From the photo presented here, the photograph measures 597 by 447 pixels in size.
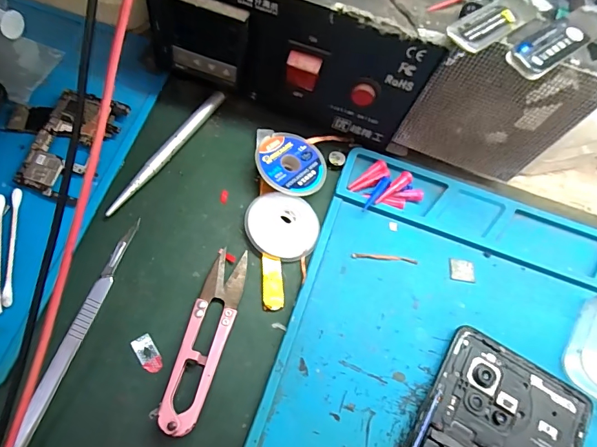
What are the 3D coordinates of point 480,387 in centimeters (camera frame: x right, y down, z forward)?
(9.1, 8.5, 21.9)

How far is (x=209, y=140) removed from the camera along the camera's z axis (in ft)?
0.878

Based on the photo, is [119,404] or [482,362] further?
[482,362]

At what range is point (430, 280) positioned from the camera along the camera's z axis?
0.250 metres

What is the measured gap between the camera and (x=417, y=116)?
0.860ft

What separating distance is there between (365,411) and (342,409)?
1.2 cm

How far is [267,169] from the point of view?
0.822ft

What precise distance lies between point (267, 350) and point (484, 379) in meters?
0.112

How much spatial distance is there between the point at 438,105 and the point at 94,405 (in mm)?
246

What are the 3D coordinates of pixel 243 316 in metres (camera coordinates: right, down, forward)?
(-0.031, 0.051, 0.219)

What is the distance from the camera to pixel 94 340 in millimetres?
197

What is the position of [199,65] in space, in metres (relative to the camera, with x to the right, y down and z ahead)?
(-0.062, -0.095, 0.251)

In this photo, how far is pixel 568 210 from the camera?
29.6 centimetres

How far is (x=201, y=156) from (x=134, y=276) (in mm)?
90

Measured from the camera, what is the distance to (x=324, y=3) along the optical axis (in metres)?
0.213

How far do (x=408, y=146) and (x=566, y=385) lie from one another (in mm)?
160

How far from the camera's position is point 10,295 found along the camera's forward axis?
193 mm

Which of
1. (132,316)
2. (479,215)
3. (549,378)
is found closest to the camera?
(132,316)

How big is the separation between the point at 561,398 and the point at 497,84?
0.164 metres

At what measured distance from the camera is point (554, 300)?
25.9 cm

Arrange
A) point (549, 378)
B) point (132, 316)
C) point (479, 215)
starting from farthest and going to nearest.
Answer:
1. point (479, 215)
2. point (549, 378)
3. point (132, 316)

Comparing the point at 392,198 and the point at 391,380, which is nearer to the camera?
the point at 391,380

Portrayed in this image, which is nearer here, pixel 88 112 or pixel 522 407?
pixel 522 407
